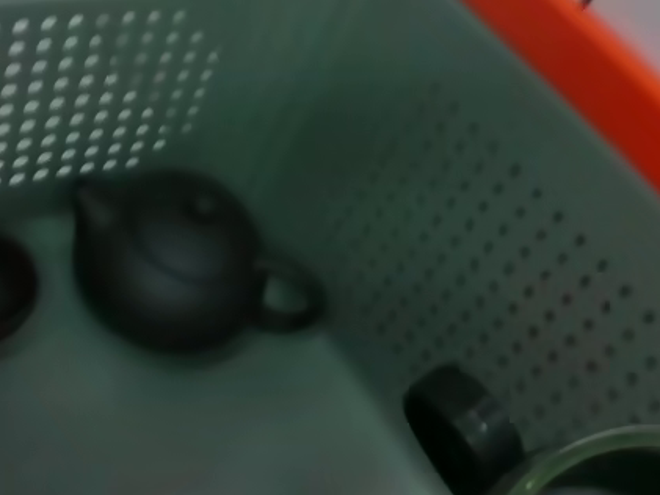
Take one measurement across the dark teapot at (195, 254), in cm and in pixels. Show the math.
Physical size ≈ 7.1 cm
Opposite edges: (186, 173), (207, 349)
Size in pixels = √((207 - 186)² + (349 - 173)²) = 177 px
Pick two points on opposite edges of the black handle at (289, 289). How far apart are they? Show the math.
Physical size ≈ 2.9 cm
Opposite edges: (288, 331), (291, 264)
Size in pixels = √((291 - 288)² + (331 - 264)²) = 67 px
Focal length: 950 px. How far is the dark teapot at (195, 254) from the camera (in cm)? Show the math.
Distance from the camera = focal length · physical size / size in pixels = 950 · 7.1 / 177 = 38.1 cm
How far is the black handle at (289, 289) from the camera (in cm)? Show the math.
Distance from the camera = focal length · physical size / size in pixels = 950 · 2.9 / 67 = 41.1 cm
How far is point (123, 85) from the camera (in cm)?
37.9
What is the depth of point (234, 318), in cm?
37.9
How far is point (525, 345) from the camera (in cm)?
33.6
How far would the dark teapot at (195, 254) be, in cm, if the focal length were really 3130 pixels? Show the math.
Distance from the camera = focal length · physical size / size in pixels = 3130 · 7.1 / 177 = 125.6 cm
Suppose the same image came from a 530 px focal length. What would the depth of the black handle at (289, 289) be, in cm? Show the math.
Distance from the camera = focal length · physical size / size in pixels = 530 · 2.9 / 67 = 22.9 cm
